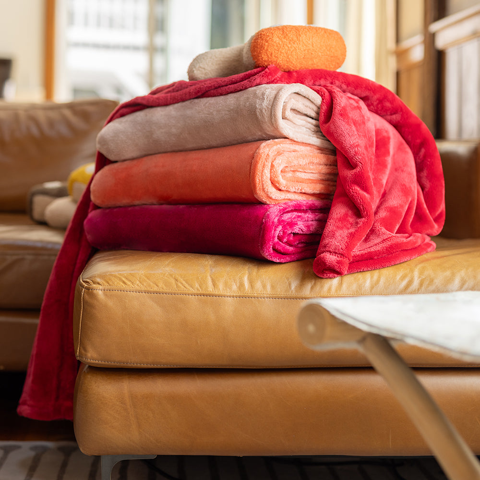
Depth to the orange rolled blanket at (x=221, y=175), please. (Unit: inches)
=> Close to 55.0 inches.
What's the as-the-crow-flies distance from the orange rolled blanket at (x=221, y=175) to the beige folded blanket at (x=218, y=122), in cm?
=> Close to 9.7 centimeters.
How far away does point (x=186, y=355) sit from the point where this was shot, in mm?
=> Around 1304 millimeters.
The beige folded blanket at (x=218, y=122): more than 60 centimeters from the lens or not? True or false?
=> True
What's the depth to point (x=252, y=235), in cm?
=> Estimated at 134.8 centimeters.
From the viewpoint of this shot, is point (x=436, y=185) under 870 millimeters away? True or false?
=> False
